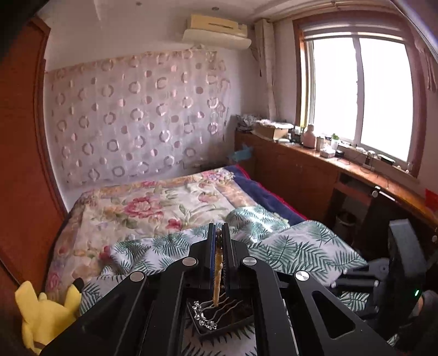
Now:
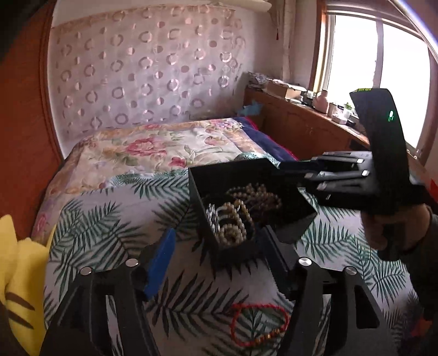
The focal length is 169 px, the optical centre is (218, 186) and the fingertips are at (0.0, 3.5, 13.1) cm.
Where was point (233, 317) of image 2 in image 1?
out of view
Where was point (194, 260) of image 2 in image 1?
[188, 332]
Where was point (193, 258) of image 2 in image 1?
[188, 331]
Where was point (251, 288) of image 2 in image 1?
[227, 351]
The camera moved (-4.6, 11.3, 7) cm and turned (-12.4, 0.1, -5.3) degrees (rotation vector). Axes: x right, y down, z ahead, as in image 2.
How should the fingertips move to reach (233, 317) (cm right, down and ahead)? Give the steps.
Match in image 1: out of view, so can't triangulate
Depth ≈ 13.2 cm
Right of the camera ≈ 1.4 cm
Down from the camera ≈ 13.2 cm
From the fingertips = (right, down, depth) - fingertips = (1.4, 13.2, 13.2) - (0.0, 3.5, 13.1) = (1.4, 9.7, 0.1) cm
Between the fingers? no
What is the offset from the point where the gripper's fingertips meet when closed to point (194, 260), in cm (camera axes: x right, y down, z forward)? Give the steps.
Match in image 1: (188, 332)
Lens distortion: too large to triangulate
Depth ≈ 18.2 cm
Right of the camera ≈ -2.8 cm
Down from the camera ≈ 8.6 cm
From the fingertips = (right, down, depth) - fingertips = (-2.8, 8.6, 18.2) - (0.0, 3.5, 13.1) = (-2.8, 5.1, 5.1) cm
Between the fingers? no
